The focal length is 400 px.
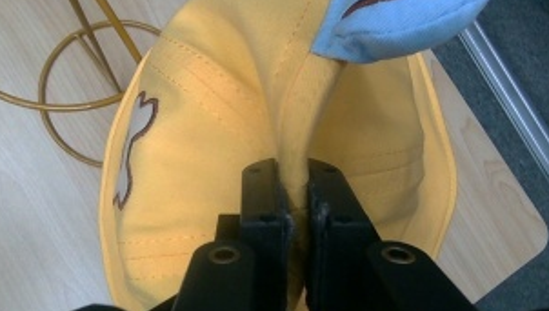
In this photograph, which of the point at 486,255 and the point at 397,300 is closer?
the point at 397,300

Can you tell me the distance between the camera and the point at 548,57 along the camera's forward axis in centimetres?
128.9

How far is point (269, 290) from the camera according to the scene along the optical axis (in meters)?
0.080

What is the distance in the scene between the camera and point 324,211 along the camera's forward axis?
0.276ft

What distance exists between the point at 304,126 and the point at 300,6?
0.113 ft

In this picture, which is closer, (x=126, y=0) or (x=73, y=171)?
(x=73, y=171)

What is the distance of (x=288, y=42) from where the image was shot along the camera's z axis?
10.6 cm

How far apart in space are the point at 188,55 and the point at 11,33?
357mm

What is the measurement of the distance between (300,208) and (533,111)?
4.550 feet

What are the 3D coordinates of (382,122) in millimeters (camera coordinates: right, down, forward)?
(42, -13, 158)

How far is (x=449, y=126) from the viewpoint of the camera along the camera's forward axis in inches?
18.46

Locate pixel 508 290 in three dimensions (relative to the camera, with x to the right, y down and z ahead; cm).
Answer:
(66.7, 38.6, 115.1)

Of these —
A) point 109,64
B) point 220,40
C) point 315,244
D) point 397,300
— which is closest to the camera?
point 397,300

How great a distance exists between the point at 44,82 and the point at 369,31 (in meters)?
0.402

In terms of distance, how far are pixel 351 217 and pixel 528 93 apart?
140.2cm

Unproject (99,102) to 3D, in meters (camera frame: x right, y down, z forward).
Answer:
(-0.181, -0.054, 0.398)

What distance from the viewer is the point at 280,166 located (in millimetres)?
107

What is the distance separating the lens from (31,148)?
0.377 meters

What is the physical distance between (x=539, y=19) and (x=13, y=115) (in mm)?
1480

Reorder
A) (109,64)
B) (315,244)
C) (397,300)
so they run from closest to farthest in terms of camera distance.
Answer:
(397,300), (315,244), (109,64)

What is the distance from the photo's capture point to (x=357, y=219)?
80 mm

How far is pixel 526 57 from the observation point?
1.272m

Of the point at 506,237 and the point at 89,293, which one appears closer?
the point at 89,293
